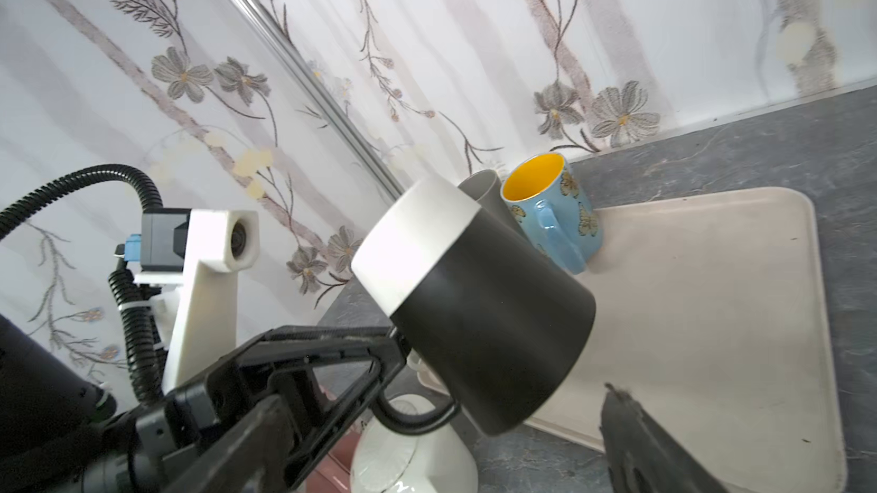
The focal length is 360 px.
**Question:** If I push the tray at <702, 276> from its right side, will it move toward the centre or away from the centre of the photo?
**Answer:** toward the centre

**Question:** If a ripple spread out evenly in all directions from the camera, which object would it pass first, the handle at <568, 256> or the black mug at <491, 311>?
**Answer:** the black mug

